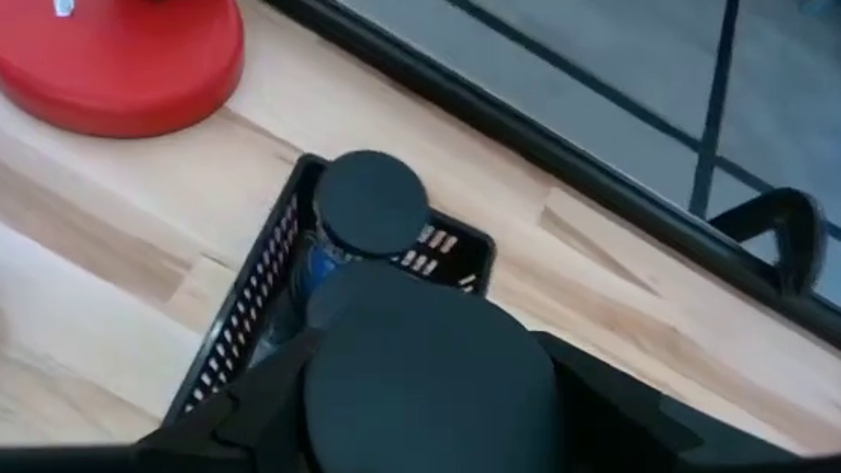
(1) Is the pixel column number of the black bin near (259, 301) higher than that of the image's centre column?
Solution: no
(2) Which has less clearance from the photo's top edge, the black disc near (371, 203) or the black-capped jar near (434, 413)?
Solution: the black disc
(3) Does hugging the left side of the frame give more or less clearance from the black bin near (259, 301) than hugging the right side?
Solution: less
